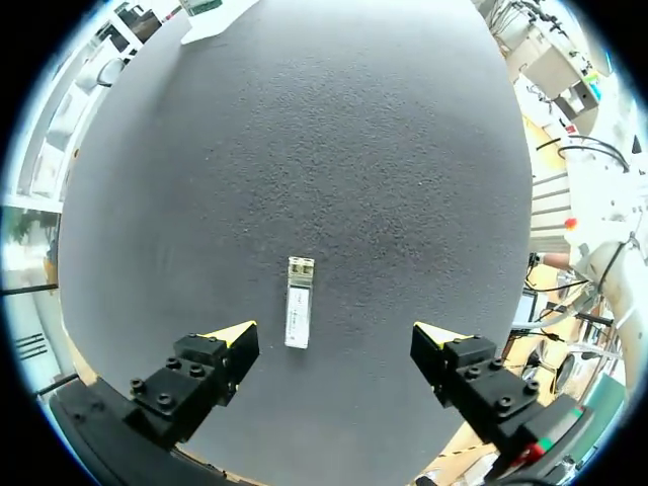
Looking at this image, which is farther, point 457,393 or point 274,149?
point 274,149

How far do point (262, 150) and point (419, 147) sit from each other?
4.30 inches

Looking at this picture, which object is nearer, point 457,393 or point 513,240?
point 457,393

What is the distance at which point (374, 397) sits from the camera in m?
0.123

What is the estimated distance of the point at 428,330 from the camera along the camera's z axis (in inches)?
3.64

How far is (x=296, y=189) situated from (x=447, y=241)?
10.4cm

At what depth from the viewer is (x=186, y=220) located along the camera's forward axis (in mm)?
126

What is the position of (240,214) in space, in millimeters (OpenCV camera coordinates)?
(-60, -22, 127)

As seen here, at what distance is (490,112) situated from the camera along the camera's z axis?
0.133 metres

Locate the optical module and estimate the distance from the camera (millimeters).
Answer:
(299, 316), 120 millimeters

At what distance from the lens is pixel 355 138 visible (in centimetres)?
13.0

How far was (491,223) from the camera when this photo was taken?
0.129 m

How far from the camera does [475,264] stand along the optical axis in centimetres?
12.8

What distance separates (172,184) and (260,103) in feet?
0.307

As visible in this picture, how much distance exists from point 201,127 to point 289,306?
0.513 feet

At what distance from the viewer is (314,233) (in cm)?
12.7

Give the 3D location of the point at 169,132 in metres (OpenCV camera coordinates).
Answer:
(-0.149, -0.105, 0.128)
